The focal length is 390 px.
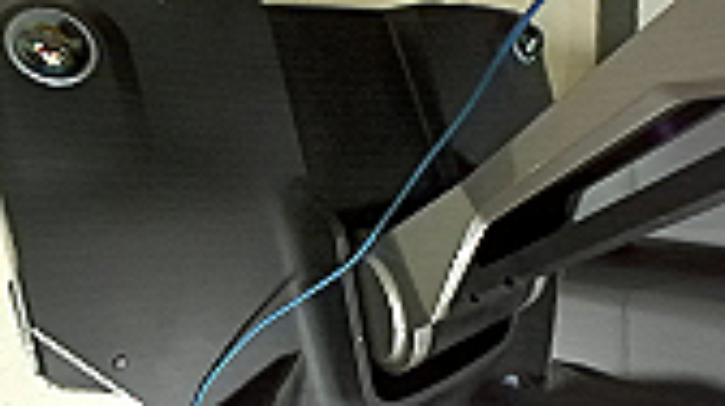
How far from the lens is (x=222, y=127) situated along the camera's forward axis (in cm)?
33.6

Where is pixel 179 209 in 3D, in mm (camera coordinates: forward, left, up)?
(315, 147, -5)

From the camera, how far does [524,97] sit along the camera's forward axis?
548 mm

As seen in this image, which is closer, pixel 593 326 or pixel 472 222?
pixel 472 222

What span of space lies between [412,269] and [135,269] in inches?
8.37

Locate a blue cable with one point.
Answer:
(420,170)

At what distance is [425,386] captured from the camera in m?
0.37

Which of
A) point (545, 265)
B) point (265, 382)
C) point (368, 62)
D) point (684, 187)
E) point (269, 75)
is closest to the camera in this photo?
point (265, 382)

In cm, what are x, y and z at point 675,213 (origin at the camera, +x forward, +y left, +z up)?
(18.6, -14.9, -0.5)

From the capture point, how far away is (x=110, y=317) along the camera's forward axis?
0.29 metres

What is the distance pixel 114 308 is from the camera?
289mm

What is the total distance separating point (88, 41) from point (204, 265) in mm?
187

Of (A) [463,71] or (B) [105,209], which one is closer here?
(B) [105,209]

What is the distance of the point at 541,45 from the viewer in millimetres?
542

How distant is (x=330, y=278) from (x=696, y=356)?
56.1 cm

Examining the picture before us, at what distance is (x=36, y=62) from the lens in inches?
10.78

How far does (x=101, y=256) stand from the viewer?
0.29 m

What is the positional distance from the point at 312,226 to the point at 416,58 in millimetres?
268
